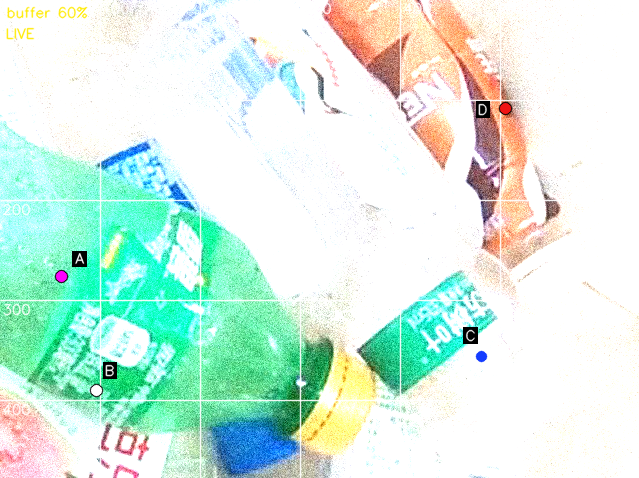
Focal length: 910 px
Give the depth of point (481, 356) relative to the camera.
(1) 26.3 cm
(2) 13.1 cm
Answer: 1
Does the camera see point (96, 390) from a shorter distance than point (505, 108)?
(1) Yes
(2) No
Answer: 1
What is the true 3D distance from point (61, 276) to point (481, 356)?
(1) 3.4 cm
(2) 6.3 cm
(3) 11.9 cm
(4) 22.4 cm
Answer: 3
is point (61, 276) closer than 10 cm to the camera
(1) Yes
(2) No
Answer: 2
